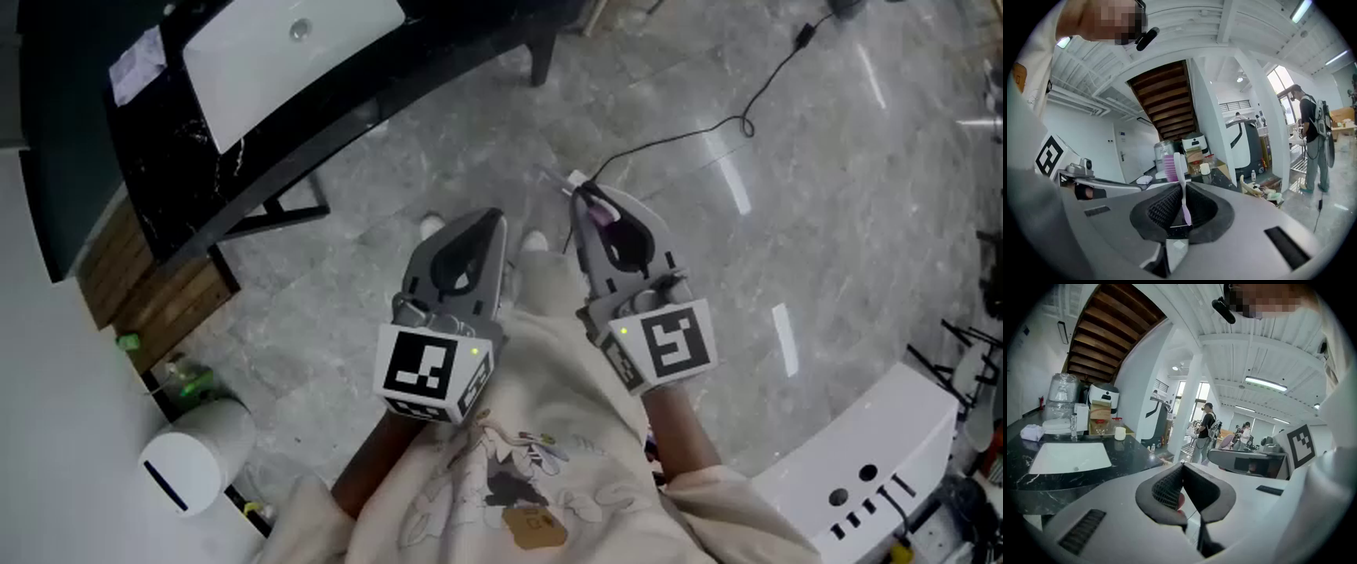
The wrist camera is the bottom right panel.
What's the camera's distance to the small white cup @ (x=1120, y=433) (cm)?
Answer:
I'd estimate 59.1 cm.
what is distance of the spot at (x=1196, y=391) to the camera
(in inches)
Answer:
The depth is 68.8 in.
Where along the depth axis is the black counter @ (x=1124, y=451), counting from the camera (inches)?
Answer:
19.3 in from the camera.
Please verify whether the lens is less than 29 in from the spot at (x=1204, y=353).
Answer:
no
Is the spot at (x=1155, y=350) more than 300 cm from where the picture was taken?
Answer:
no
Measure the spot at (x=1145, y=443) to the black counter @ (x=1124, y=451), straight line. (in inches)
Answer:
44.8 in
